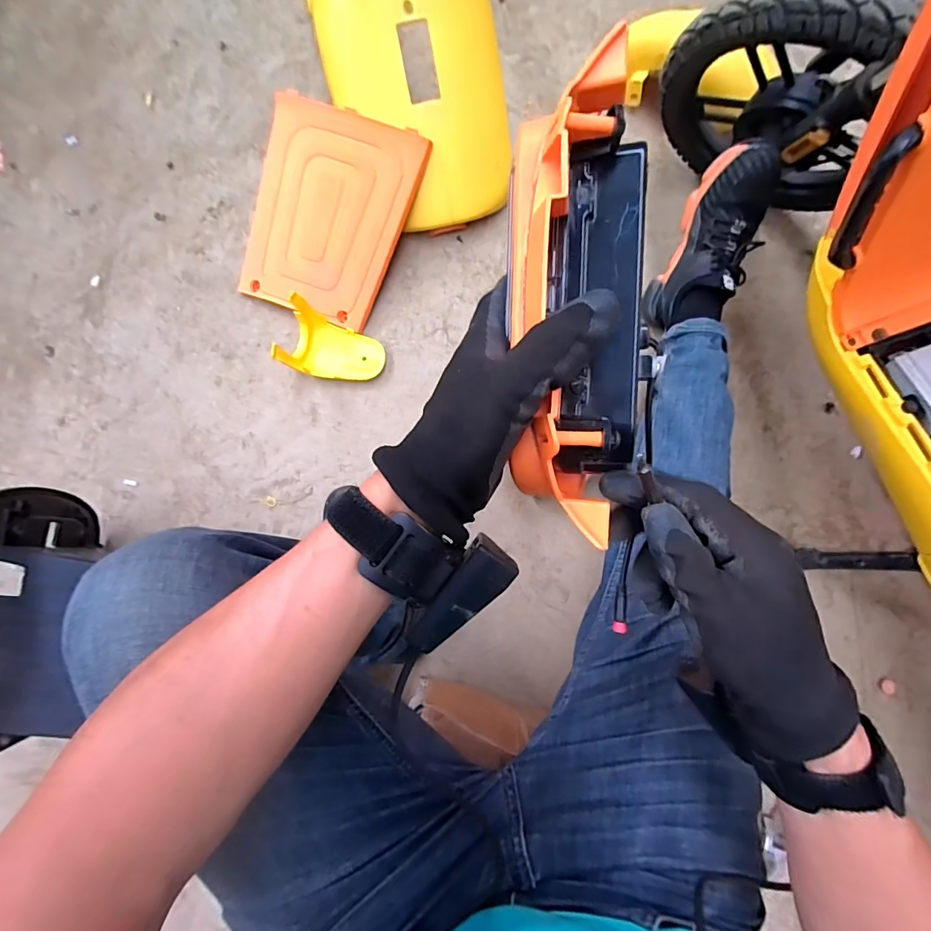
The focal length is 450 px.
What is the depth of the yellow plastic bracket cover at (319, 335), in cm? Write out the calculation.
Edge pixels: (290, 304), (386, 361)
Real size ≈ 18.2 cm
Apparent size = sqrt((386 - 290)^2 + (361 - 304)^2) = 112 px
Depth = focal length * real size / apparent size = 450 * 18.2 / 112 = 73.1 cm
